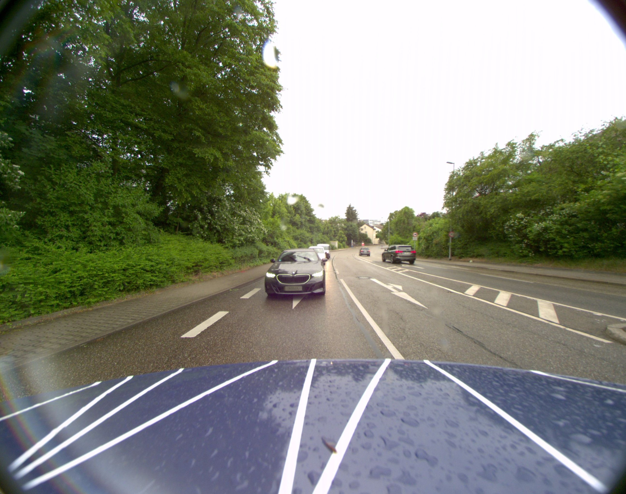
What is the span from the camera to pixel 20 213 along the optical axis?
20.7 feet

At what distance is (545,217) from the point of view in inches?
550

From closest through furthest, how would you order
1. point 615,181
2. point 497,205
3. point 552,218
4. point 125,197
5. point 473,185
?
point 125,197 < point 615,181 < point 552,218 < point 497,205 < point 473,185

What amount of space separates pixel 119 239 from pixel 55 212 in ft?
4.60

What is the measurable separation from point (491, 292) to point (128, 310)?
11.1 m

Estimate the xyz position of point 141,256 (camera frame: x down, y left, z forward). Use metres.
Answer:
(0.25, 5.94, 7.54)

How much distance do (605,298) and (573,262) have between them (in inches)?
324

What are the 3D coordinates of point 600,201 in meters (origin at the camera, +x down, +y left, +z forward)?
(-2.22, -13.15, 10.12)

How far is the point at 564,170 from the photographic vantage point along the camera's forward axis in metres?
14.6

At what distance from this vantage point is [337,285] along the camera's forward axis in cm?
928

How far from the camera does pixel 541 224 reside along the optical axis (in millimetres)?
14716

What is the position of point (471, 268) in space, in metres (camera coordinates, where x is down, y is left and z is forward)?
(1.45, -12.14, 16.94)

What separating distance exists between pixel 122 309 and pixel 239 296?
122 inches

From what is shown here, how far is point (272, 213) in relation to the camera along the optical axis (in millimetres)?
38998

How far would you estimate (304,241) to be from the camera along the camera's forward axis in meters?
36.7

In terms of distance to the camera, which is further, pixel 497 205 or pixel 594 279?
pixel 497 205

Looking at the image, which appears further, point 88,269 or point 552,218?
point 552,218

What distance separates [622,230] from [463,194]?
8.74 m

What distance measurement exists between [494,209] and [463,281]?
9885mm

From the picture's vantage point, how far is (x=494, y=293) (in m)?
7.44

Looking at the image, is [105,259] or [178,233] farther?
[178,233]

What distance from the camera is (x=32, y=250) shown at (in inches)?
197

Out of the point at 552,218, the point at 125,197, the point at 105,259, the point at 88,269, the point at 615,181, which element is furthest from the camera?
the point at 552,218
